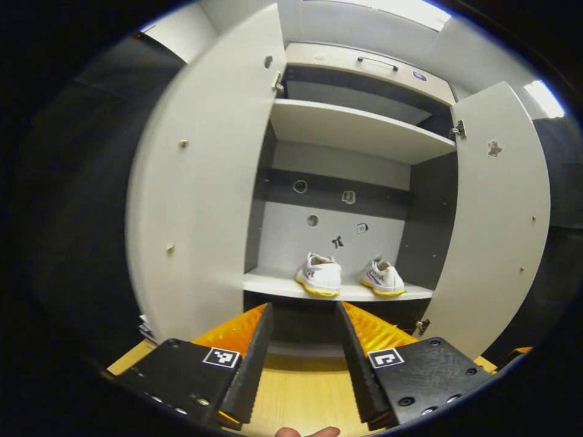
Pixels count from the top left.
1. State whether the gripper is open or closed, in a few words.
The gripper is open.
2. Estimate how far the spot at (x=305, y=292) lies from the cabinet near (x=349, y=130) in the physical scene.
43.7 cm
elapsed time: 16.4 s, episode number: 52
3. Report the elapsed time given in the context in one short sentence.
The elapsed time is 16.4 s.
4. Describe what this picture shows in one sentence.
A gripper with orange and black fingers faces an open white and dark grey cabinet with a pair of white shoes with yellow soles on one of its shelves.
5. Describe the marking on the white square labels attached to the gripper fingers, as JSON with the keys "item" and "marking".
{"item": "square labels on the gripper fingers", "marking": "black and white fiducial-style pattern"}
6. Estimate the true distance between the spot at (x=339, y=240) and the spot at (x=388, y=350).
58.9 cm
